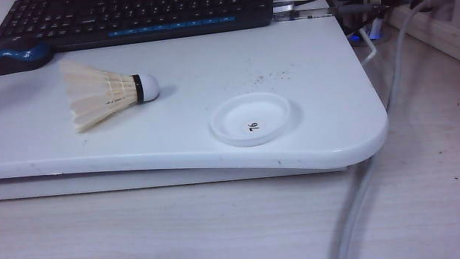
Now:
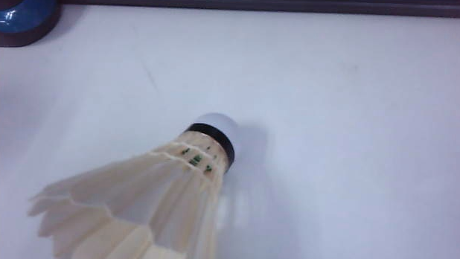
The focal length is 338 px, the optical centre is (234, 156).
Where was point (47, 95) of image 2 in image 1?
[44, 82]
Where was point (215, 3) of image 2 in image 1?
[127, 39]
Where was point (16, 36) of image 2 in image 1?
[30, 63]
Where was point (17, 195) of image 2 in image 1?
[29, 111]
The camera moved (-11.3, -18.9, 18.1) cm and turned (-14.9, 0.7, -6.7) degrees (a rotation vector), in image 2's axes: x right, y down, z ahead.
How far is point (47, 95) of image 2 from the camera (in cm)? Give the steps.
Match in image 1: (44, 82)
Lens distortion: small
With the camera's turn undone = (44, 82) rotated by (14.9, -0.7, 6.7) degrees = (34, -45)
Parallax in y = -45 − 95 = -140 px
Pixels from centre = -45 − 156 = -201 px
Depth = (focal length × move down − pixels from centre × move ahead) ÷ parallax = (338 × (-18.9) − (-201) × 18.1) ÷ (-140) = (-6388.2 − (-3638.1)) ÷ (-140) = -2750.1 ÷ (-140) = 19.6 cm
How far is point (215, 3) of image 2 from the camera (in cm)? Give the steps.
Match in image 1: (127, 39)
Lens distortion: small
With the camera's turn undone = (127, 39) rotated by (14.9, -0.7, 6.7) degrees = (129, -87)
Parallax in y = -87 − 3 = -90 px
Pixels from centre = -87 − 156 = -243 px
Depth = (focal length × move down − pixels from centre × move ahead) ÷ parallax = (338 × (-18.9) − (-243) × 18.1) ÷ (-90) = (-6388.2 − (-4398.3)) ÷ (-90) = -1989.9 ÷ (-90) = 22.1 cm
